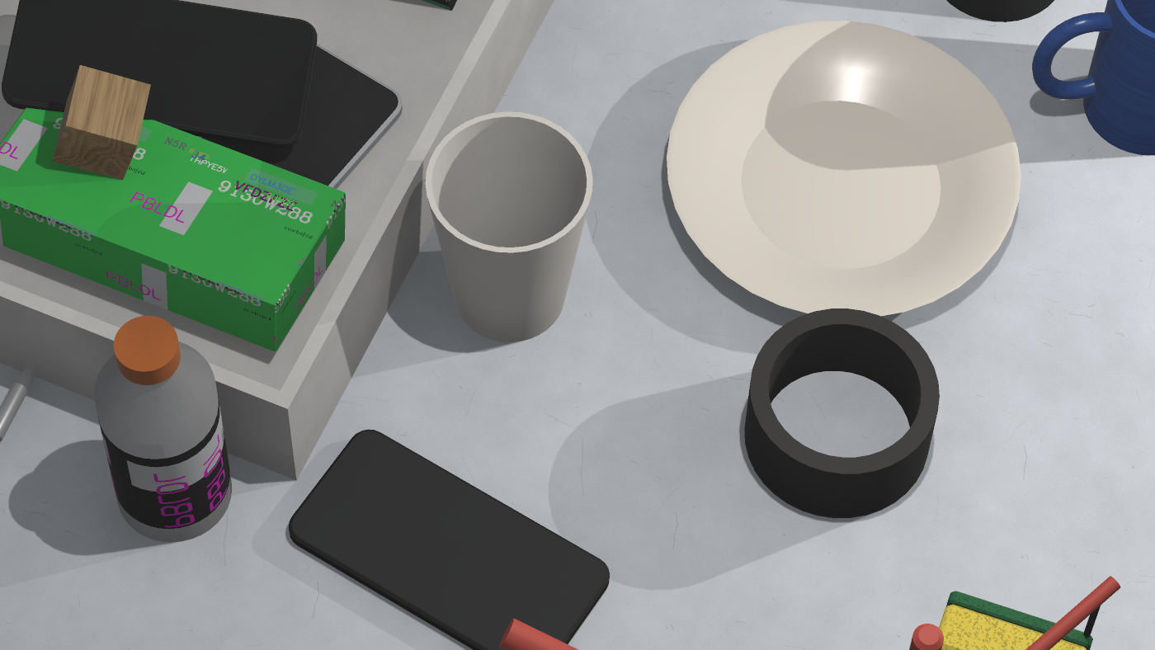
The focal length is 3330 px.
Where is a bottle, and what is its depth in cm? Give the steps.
Position in the image: (162, 433)
Edge pixels: (103, 440), (220, 416)
Apparent size = √((220 − 103)² + (440 − 416)²) = 119 px
Physical size ≈ 5.7 cm
Distance from the camera = focal length × physical size / apparent size = 3330 × 5.7 / 119 = 159.5 cm
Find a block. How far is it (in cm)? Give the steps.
Position in the image: (101, 122)
Edge pixels: (89, 170), (114, 75)
Apparent size = √((114 − 89)² + (170 − 75)²) = 98 px
Physical size ≈ 5.0 cm
Distance from the camera = focal length × physical size / apparent size = 3330 × 5.0 / 98 = 169.9 cm
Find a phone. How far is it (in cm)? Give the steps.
Position in the image: (444, 547)
Edge pixels: (320, 479), (578, 628)
Apparent size = √((578 − 320)² + (628 − 479)²) = 298 px
Physical size ≈ 15.2 cm
Distance from the camera = focal length × physical size / apparent size = 3330 × 15.2 / 298 = 169.9 cm
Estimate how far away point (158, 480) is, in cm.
160.5
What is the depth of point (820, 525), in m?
1.67
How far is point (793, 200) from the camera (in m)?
1.76
